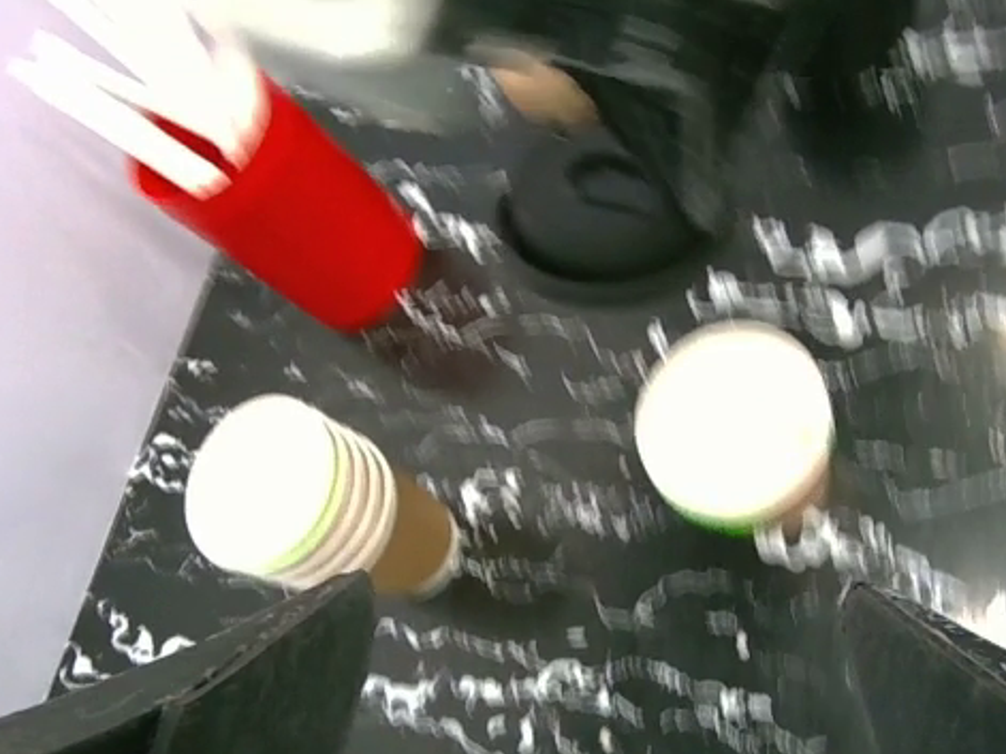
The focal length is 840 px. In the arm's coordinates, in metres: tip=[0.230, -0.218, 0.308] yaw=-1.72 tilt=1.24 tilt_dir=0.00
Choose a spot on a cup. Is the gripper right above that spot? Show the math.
Cup: at (735, 411)
Going straight down, the gripper lands at: (841, 723)
Gap right in the picture ≈ -0.024 m
Gap up in the picture ≈ 0.130 m
Picture right, in the arm's axes = (cos(yaw), sin(yaw)) = (cos(-1.72), sin(-1.72)) = (-0.149, -0.989)
Picture up, in the arm's axes = (-sin(yaw), cos(yaw)) = (0.989, -0.149)
Move = gap right × picture right + gap up × picture up = -0.024 × (-0.149, -0.989) + 0.130 × (0.989, -0.149) = (0.132, 0.004) m
Target = tip + move = (0.230, -0.218) + (0.132, 0.004) = (0.362, -0.214) m
Distance to move = √(0.132² + 0.004²) = 0.132 m
Lined up (within 0.02 m)? 0.132 ≥ 0.02, so no
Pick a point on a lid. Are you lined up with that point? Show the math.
Lid: at (261, 481)
Going straight down, the gripper lands at: (841, 723)
Gap right in the picture ≈ -0.248 m
Gap up in the picture ≈ 0.107 m
Picture right, in the arm's axes = (cos(yaw), sin(yaw)) = (cos(-1.72), sin(-1.72)) = (-0.149, -0.989)
Picture up, in the arm's axes = (-sin(yaw), cos(yaw)) = (0.989, -0.149)
Move = gap right × picture right + gap up × picture up = -0.248 × (-0.149, -0.989) + 0.107 × (0.989, -0.149) = (0.143, 0.229) m
Target = tip + move = (0.230, -0.218) + (0.143, 0.229) = (0.373, 0.011) m
Distance to move = √(0.143² + 0.229²) = 0.270 m
Lined up (within 0.02 m)? 0.270 ≥ 0.02, so no
